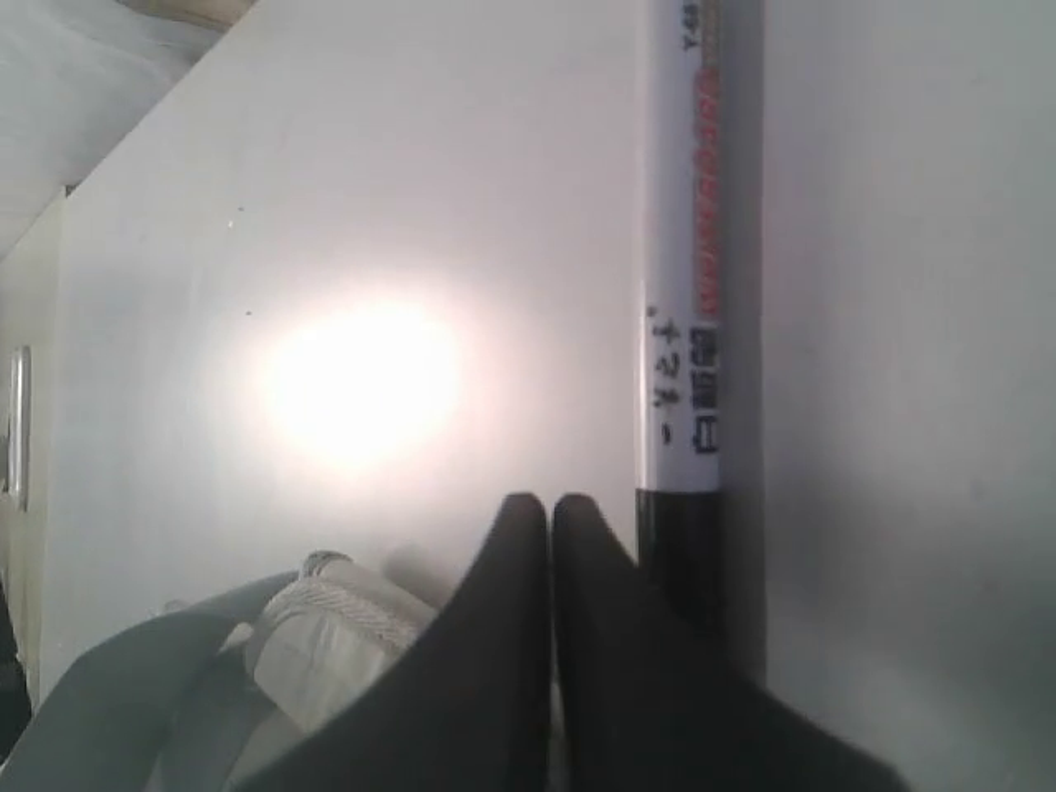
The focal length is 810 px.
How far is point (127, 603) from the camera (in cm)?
47.4
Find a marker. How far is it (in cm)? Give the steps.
Location: (680, 502)
Opposite edges: (638, 323), (717, 322)
Apparent size = sqrt((717 - 638)**2 + (323 - 322)**2) = 79 px
True size ~ 1.3 cm
Depth = focal length * true size / apparent size = 810 * 1.3 / 79 = 13.3 cm
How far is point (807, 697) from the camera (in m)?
0.116
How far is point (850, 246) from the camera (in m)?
0.117
